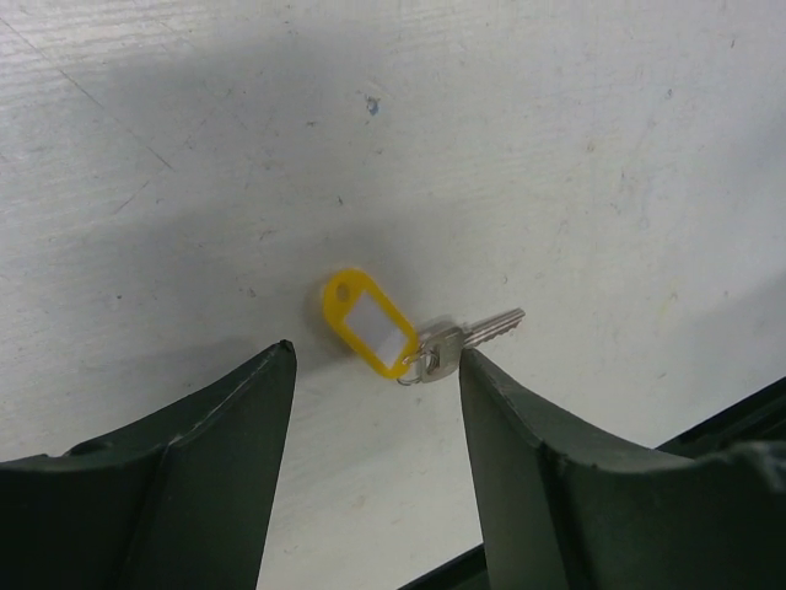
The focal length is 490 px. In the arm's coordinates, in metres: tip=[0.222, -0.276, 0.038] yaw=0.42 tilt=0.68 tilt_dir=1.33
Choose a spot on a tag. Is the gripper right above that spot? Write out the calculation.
Tag: pixel (361, 314)
Where the gripper would land: (349, 330)
Error right in the picture ≈ 0.004 m
Error up in the picture ≈ 0.005 m
Picture right, in the arm's axes = (cos(yaw), sin(yaw)) = (cos(0.42), sin(0.42)) = (0.913, 0.408)
Picture up, in the arm's axes = (-sin(yaw), cos(yaw)) = (-0.408, 0.913)
Move = error right × picture right + error up × picture up = 0.004 × (0.913, 0.408) + 0.005 × (-0.408, 0.913) = (0.002, 0.006) m
Target = tip + move = (0.222, -0.276) + (0.002, 0.006) = (0.224, -0.270) m
Length of the move = √(0.002² + 0.006²) = 0.006 m
Lined up (within 0.02 m)? 0.006 < 0.02, so yes
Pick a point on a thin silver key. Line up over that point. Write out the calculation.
Thin silver key: pixel (443, 347)
Where the gripper would land: (349, 330)
Error right in the picture ≈ 0.041 m
Error up in the picture ≈ -0.017 m
Picture right, in the arm's axes = (cos(yaw), sin(yaw)) = (cos(0.42), sin(0.42)) = (0.913, 0.408)
Picture up, in the arm's axes = (-sin(yaw), cos(yaw)) = (-0.408, 0.913)
Move = error right × picture right + error up × picture up = 0.041 × (0.913, 0.408) + (-0.017) × (-0.408, 0.913) = (0.044, 0.001) m
Target = tip + move = (0.222, -0.276) + (0.044, 0.001) = (0.266, -0.275) m
Length of the move = √(0.044² + 0.001²) = 0.044 m
Lined up to begin with (within 0.02 m)? 0.044 ≥ 0.02, so no
